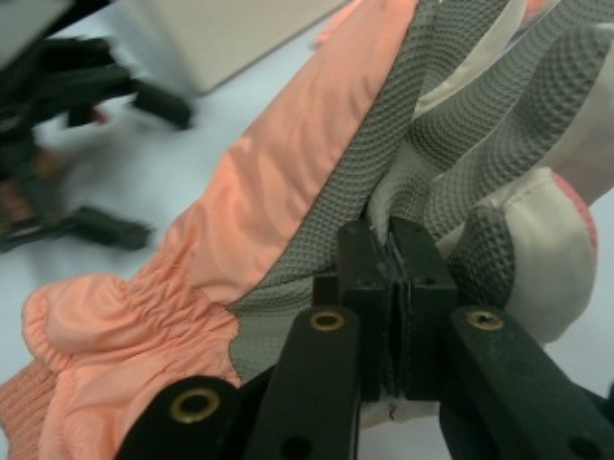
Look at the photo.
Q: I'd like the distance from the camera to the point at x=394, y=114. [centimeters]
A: 10.0 centimeters
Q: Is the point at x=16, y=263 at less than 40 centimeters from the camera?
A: yes
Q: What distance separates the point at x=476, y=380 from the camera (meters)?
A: 0.058 meters
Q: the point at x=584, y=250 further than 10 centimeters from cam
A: no
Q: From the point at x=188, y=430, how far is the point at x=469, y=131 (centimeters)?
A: 9.8 centimeters
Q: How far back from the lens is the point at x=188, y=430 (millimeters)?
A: 52 millimeters
